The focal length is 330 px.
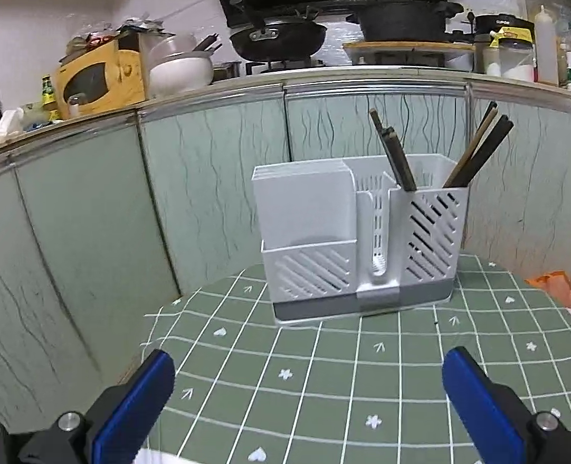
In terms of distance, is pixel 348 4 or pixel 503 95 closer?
pixel 503 95

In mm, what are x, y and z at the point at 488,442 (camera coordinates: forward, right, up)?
(61, 55, -56)

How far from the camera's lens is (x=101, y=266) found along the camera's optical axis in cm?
74.6

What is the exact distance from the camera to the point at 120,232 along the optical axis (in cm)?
82.4

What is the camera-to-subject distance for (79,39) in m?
0.95

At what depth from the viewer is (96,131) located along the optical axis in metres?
0.71

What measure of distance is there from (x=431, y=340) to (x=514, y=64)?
0.76 meters

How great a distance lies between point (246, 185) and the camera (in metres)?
0.88

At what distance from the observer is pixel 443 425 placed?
0.756ft

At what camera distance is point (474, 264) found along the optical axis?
18.36 inches

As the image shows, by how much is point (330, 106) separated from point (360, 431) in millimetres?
691

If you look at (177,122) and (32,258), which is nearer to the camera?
(32,258)

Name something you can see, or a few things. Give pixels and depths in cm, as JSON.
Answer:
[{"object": "white slotted utensil holder", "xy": [360, 240], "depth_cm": 35.2}, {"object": "yellow microwave", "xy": [101, 79], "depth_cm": 98.2}, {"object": "green checked cloth", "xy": [360, 388], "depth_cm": 29.0}]

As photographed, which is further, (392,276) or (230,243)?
(230,243)

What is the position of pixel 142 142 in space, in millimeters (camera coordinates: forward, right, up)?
(891, -432, 276)

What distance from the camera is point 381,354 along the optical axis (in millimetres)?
326

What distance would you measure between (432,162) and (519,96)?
48.4cm

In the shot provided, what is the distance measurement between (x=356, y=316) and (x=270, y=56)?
2.876ft
